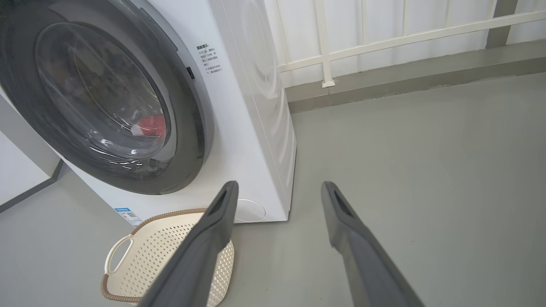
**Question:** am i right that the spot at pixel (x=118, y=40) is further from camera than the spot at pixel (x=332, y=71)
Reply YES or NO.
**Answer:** NO.

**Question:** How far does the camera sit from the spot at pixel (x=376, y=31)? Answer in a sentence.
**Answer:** The spot at pixel (x=376, y=31) sits about 101.2 centimetres away.

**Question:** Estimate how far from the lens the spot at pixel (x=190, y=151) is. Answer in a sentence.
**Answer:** It's 42.0 centimetres away.

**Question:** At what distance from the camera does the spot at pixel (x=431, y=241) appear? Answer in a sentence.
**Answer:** It's 44.7 centimetres away.

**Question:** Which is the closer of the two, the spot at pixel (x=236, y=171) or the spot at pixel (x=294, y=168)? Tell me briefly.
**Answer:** The spot at pixel (x=236, y=171), I think.

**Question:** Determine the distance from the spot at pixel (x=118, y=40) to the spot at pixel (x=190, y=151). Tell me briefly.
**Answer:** Looks like 21.6 centimetres.

